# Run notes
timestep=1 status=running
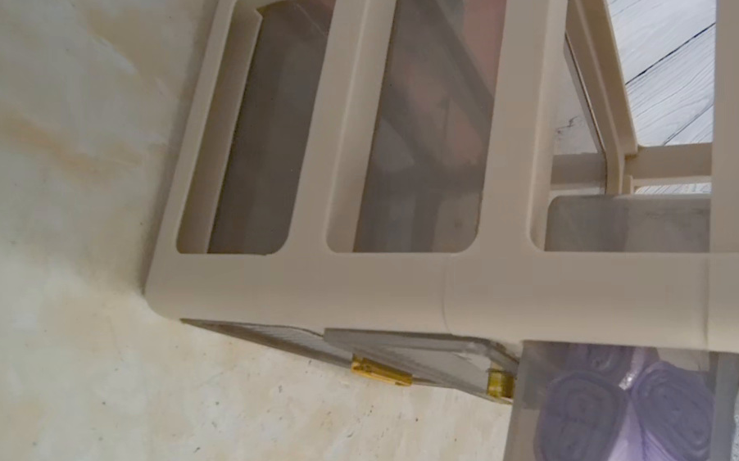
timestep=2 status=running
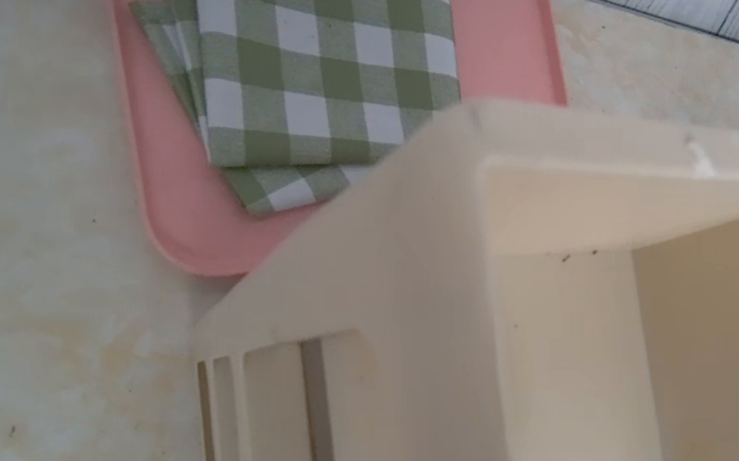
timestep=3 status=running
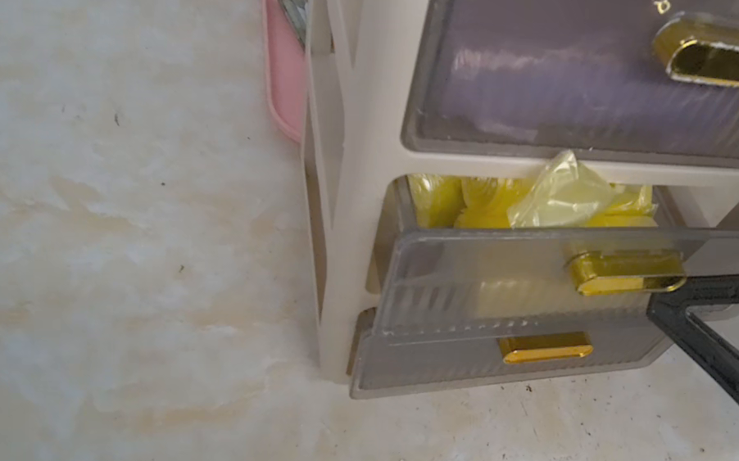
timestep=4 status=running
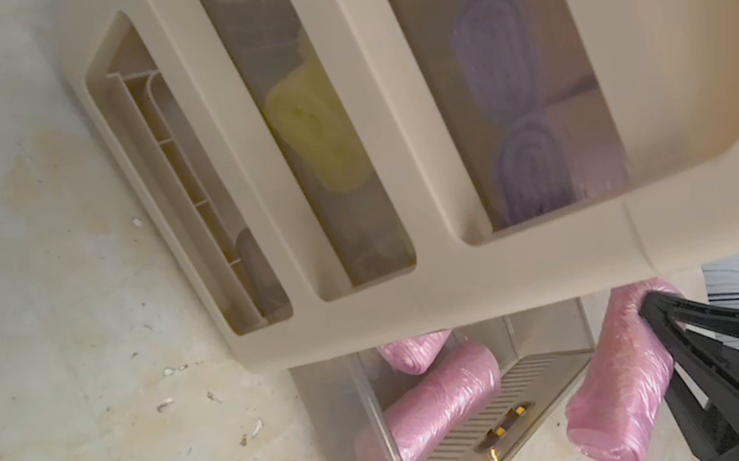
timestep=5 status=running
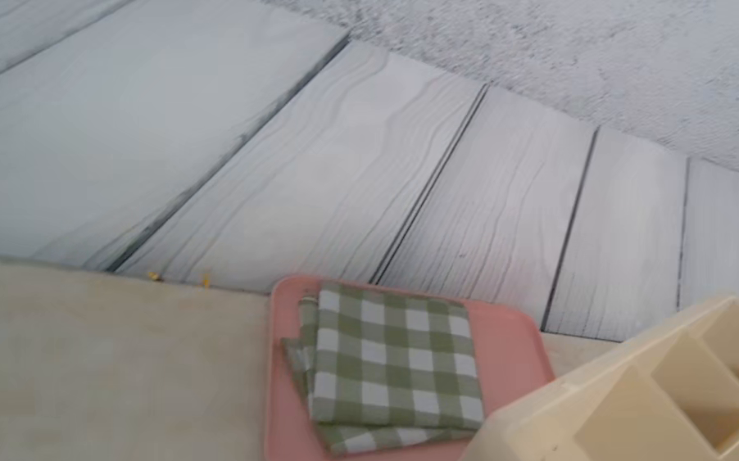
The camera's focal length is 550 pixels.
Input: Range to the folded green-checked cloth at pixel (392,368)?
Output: 50.5 centimetres
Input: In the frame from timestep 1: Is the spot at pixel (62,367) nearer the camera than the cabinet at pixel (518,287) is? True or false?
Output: false
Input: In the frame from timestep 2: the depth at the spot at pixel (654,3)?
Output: 49.9 centimetres
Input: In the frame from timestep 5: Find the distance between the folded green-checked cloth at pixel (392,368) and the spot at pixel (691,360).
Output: 30.4 centimetres
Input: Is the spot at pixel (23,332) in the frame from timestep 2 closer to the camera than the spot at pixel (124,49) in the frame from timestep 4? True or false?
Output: false
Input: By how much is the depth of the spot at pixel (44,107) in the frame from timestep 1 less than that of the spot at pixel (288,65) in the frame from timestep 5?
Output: 22.7 centimetres
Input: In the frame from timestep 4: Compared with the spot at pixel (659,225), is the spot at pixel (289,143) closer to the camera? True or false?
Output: false
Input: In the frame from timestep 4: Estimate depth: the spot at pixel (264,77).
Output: 20.0 centimetres
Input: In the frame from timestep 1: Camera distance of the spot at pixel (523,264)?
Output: 15.7 centimetres
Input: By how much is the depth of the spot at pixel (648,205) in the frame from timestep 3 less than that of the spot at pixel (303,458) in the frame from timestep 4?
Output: 5.7 centimetres
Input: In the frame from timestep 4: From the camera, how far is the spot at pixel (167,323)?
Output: 26.6 centimetres
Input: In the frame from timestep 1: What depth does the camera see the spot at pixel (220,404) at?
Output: 27.9 centimetres
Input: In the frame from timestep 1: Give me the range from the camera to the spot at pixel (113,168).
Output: 24.1 centimetres
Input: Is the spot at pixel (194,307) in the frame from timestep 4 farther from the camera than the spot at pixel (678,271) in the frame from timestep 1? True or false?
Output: true
